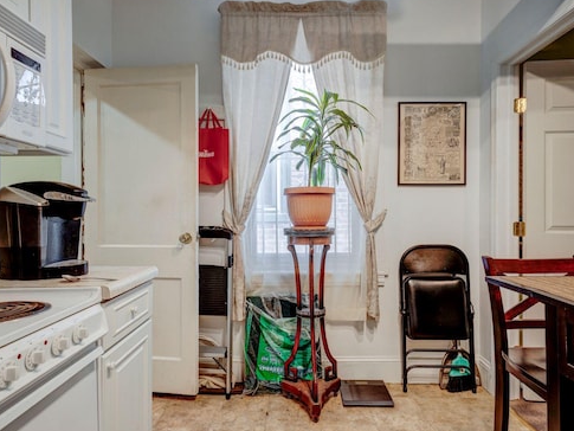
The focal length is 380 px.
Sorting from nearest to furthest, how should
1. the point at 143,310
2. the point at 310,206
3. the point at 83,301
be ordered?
the point at 83,301
the point at 143,310
the point at 310,206

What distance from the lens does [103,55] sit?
2642 mm

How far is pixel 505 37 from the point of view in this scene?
236 cm

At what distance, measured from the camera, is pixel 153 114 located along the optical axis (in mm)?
2494

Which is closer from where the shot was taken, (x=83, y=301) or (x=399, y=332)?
(x=83, y=301)

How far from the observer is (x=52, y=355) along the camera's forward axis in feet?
3.18

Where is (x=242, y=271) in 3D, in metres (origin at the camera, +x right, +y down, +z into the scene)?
(-0.30, 0.38, 2.56)

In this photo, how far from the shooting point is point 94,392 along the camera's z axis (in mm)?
1218

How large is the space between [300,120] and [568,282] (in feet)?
6.04

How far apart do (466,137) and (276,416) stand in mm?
2219

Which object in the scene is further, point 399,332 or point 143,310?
point 399,332

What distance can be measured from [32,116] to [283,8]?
182 centimetres

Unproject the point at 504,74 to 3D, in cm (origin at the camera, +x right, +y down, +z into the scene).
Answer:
(140, -91, 245)

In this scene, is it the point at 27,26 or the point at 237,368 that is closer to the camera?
the point at 27,26

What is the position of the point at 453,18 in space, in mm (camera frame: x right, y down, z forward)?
(1173, -1384, 2673)

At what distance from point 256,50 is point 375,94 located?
870 millimetres

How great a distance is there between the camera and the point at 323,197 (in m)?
2.30

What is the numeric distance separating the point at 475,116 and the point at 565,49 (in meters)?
0.69

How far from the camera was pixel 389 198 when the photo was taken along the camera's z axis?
270 centimetres

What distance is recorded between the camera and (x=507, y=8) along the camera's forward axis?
7.74ft

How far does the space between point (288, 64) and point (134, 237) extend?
61.3 inches

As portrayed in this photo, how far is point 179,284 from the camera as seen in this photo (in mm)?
2462

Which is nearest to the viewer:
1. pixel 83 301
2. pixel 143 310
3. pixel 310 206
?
pixel 83 301
